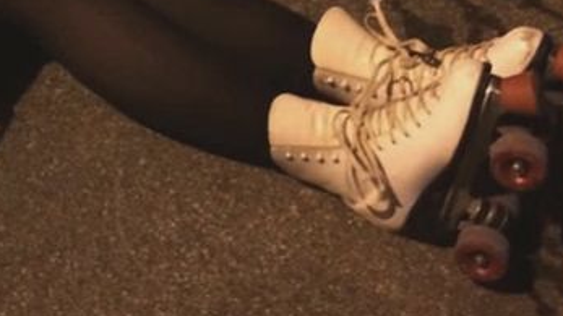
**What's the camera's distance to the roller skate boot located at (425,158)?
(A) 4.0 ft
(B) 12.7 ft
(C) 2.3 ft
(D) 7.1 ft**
D

